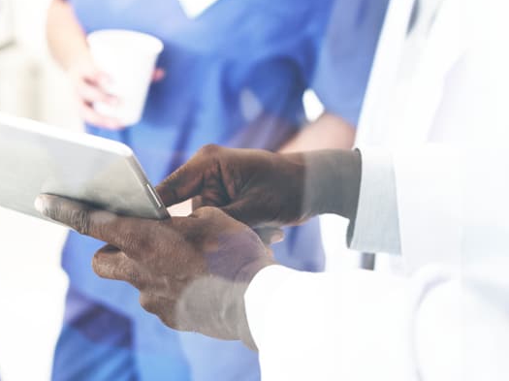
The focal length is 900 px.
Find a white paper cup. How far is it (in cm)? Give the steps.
Location: (125, 70)
Endpoints: (122, 30), (129, 125)
Size in the image = √((129 − 122)² + (125 − 30)²) = 95 px
Physical size ≈ 9.0 cm
Distance = focal length × physical size / size in the image = 900 × 9.0 / 95 = 85.3 cm
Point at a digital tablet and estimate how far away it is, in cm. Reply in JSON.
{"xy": [8, 154], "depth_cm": 75.8}
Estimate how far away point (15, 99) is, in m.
0.93
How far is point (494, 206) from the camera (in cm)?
68.2
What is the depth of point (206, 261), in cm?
75.1
